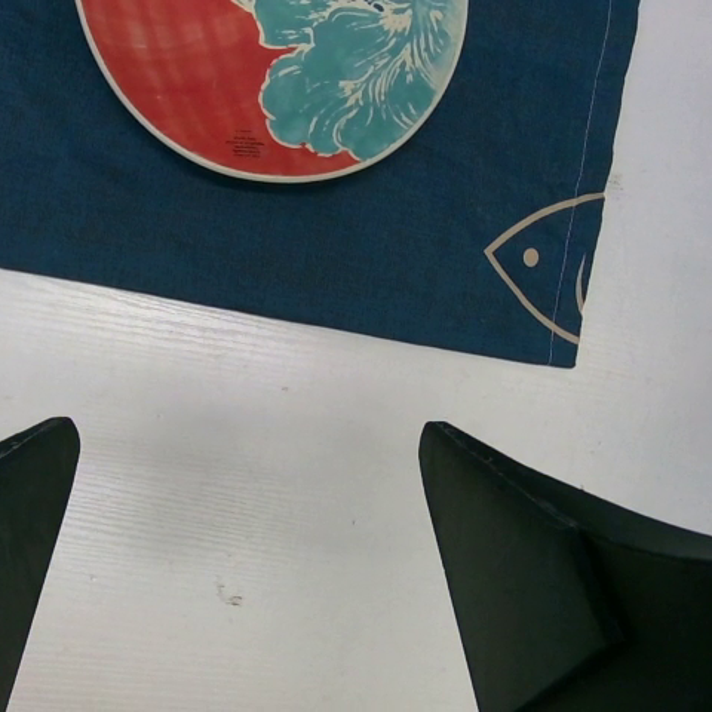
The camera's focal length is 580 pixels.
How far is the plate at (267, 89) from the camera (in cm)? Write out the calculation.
True size ≈ 18.0 cm
Edges: (116, 91), (444, 91)
Apparent size = 444 - 116 = 328 px
Depth = focal length · true size / apparent size = 580 · 18.0 / 328 = 31.8 cm
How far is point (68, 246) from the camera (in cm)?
32.1
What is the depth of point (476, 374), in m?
0.36
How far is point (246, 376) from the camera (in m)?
0.34
